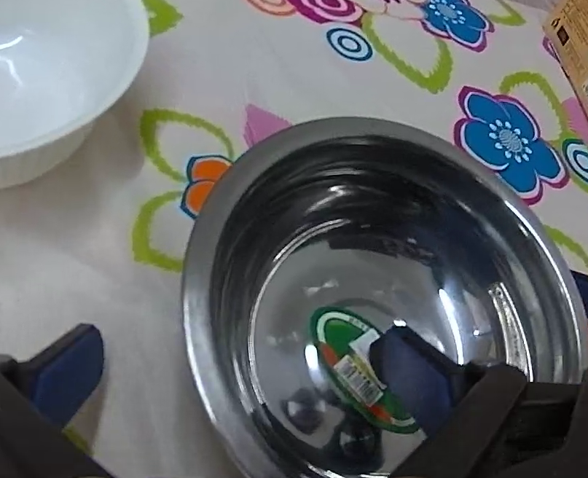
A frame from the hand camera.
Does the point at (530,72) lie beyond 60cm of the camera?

No

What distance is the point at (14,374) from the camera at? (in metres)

0.095m, roughly.

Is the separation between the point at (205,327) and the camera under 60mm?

No

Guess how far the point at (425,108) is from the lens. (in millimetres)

Estimated at 276mm.

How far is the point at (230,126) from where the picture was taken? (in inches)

I'd say 8.8in.

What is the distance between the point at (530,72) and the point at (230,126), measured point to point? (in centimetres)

23.4cm or so.

